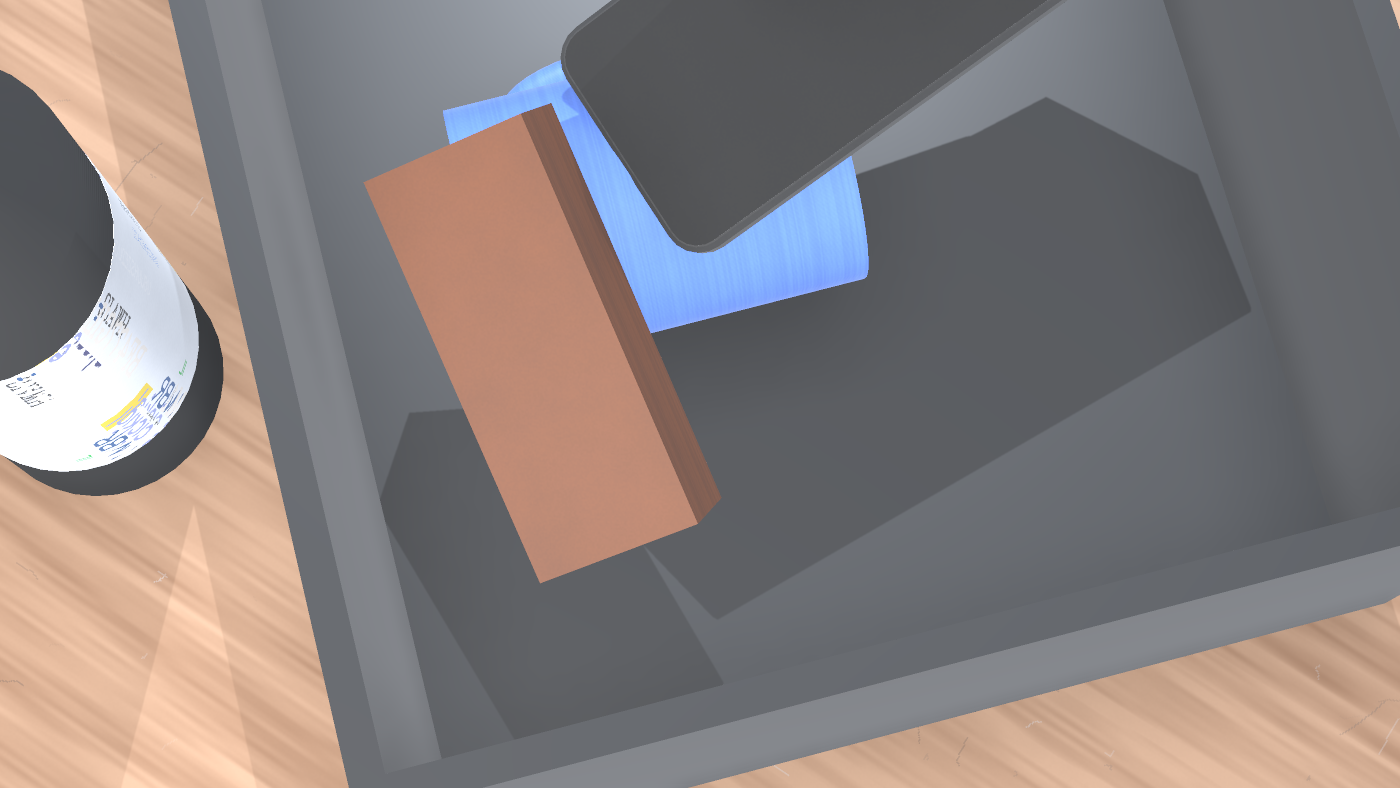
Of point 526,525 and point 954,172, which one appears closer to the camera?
point 526,525

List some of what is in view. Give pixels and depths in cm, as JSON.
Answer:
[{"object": "block", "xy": [545, 343], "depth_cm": 69.7}]

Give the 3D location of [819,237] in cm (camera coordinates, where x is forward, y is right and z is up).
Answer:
(74.1, 3.4, 4.5)

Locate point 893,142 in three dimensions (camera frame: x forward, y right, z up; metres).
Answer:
(0.819, 0.062, 0.080)

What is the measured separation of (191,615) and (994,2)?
1.011 ft

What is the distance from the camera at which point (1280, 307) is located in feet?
2.579

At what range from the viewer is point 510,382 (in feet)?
2.303

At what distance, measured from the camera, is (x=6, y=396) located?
667mm

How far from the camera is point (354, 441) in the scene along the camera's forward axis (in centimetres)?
75.8

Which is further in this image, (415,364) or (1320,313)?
(415,364)

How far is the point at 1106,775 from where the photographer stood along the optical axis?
2.550 feet

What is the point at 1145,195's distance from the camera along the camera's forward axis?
81.5 centimetres

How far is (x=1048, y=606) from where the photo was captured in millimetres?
618

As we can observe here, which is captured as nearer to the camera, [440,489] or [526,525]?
[526,525]

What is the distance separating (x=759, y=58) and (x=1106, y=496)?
7.21 inches

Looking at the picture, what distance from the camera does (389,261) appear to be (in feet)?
2.663

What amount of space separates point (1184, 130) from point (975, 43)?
0.145 meters

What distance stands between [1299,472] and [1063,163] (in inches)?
4.81
